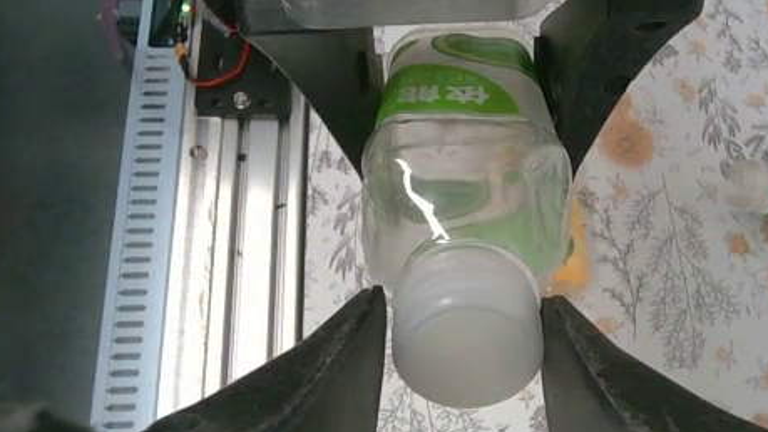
<question>If the camera were centred on the aluminium rail located at (213, 226) and should pan to centre the round white plastic screw cap located at (462, 327), which pan direction would be an error, left or right?</question>
<answer>Left.</answer>
<question>If the robot finishes with the green label located at (452, 89) and moves on to the aluminium rail located at (213, 226), is its sideways motion in the image to the right or left?</question>
<answer>Left.</answer>
<question>With two side-by-side cameras at this spot, which would have the smaller pixel offset between views: the green label located at (452, 89) or the aluminium rail located at (213, 226)?</question>
<answer>The aluminium rail.</answer>
<question>When rendering a z-buffer whose values increase with distance from the camera, which has the larger value, the aluminium rail located at (213, 226) or the round white plastic screw cap located at (462, 327)?</question>
<answer>The aluminium rail.</answer>
